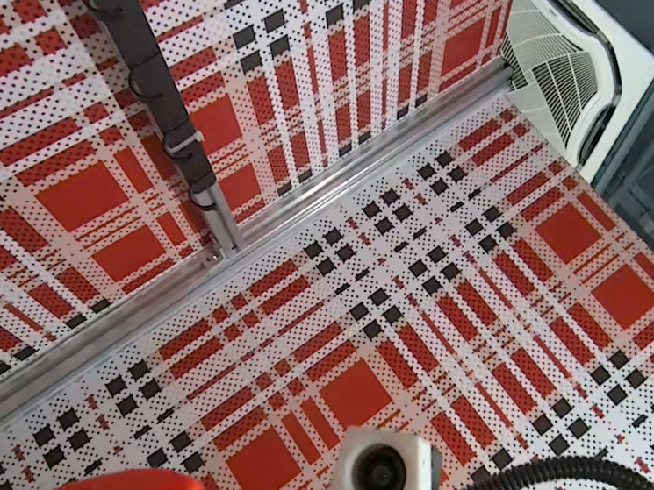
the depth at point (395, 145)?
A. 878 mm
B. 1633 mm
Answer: A
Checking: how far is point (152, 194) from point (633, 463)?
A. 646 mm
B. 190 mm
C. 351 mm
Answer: A
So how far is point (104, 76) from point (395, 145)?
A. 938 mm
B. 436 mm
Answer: B
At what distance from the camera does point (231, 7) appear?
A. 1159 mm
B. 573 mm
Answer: B
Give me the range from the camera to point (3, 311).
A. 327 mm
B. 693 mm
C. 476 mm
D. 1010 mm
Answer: B
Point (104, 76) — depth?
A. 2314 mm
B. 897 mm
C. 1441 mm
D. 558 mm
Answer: D
